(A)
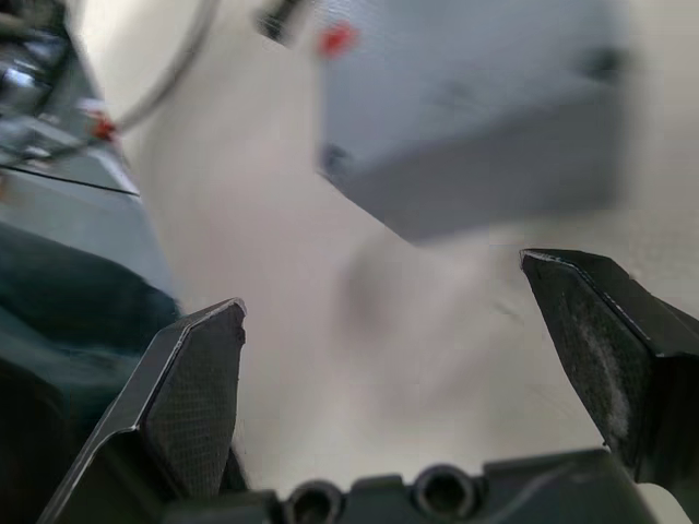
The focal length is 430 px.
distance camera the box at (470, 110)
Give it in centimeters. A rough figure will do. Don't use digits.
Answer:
Nine centimetres
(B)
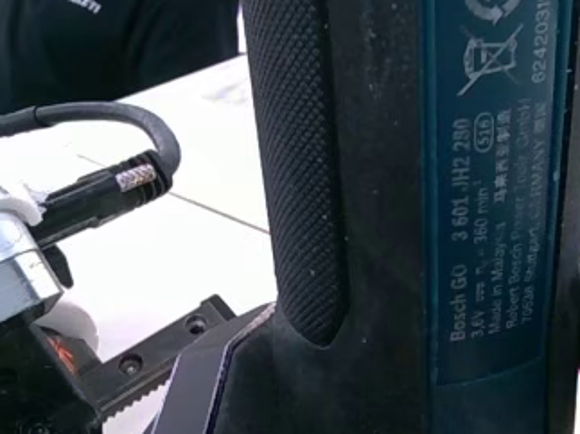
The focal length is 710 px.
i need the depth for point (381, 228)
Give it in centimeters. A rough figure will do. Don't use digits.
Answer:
Seven centimetres
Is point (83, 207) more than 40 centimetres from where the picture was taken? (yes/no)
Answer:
No
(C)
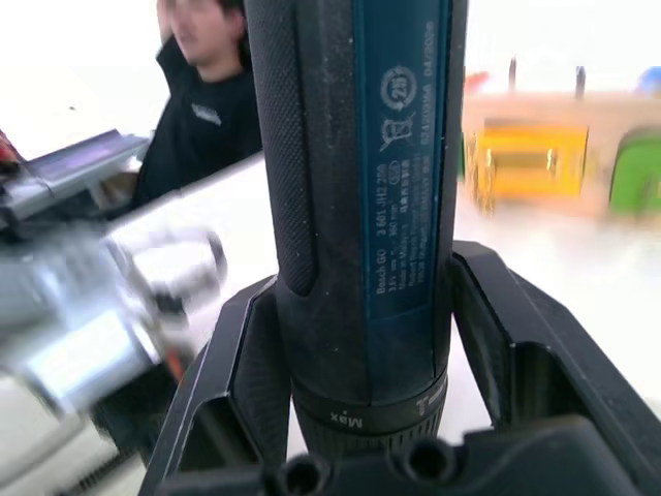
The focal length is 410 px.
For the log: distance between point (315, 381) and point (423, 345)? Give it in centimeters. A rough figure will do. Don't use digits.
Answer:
Two centimetres
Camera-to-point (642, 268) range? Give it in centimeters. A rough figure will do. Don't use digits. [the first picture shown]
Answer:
Twelve centimetres
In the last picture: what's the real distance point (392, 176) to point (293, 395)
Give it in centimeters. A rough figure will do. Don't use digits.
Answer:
Five centimetres
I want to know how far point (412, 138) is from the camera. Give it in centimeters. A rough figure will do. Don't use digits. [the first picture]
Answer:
Nine centimetres
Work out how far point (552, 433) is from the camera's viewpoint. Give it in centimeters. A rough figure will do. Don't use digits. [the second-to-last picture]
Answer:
Eight centimetres
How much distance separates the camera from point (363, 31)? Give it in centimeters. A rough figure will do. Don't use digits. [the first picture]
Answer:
Eleven centimetres
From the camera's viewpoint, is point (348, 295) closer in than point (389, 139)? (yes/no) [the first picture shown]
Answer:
No
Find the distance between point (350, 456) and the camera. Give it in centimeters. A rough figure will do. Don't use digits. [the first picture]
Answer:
Fourteen centimetres
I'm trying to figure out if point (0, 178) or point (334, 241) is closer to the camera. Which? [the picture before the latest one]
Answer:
Point (334, 241)
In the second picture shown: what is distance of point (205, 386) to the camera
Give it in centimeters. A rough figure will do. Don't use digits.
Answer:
Eight centimetres
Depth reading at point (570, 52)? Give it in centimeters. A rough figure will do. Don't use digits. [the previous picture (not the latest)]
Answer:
Six centimetres
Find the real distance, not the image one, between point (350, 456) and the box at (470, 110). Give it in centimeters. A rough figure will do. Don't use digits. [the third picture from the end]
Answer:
Eleven centimetres
